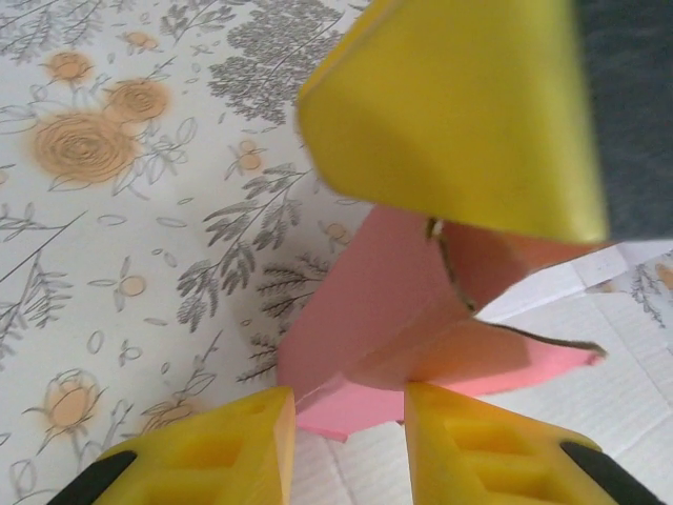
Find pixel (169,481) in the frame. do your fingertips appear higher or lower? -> Higher.
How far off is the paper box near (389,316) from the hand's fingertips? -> 0.026 metres.
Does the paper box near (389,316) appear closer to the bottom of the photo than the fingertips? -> No.
